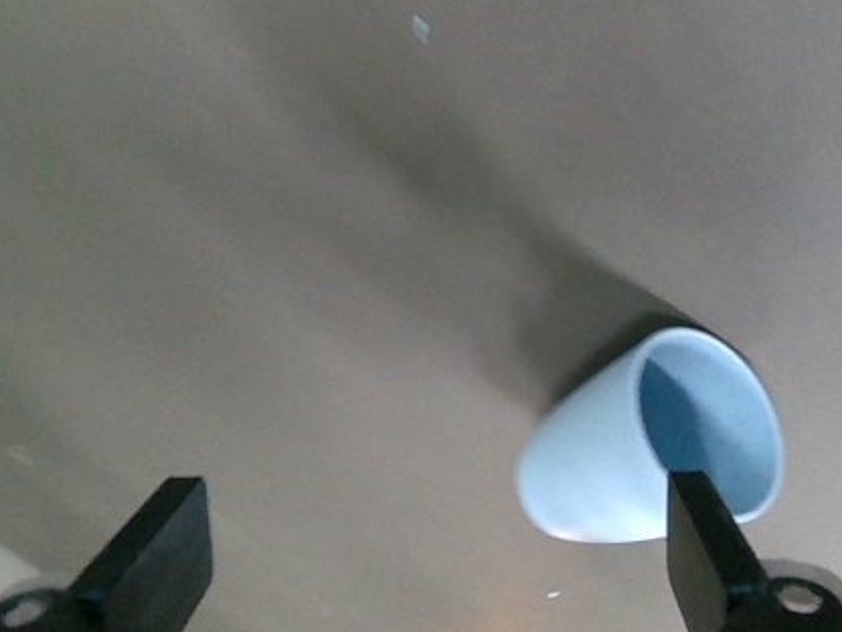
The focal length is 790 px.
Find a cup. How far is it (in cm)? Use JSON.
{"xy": [679, 406], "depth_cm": 34.6}
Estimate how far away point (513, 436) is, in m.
0.411
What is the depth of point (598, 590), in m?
0.493
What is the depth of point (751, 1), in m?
0.236
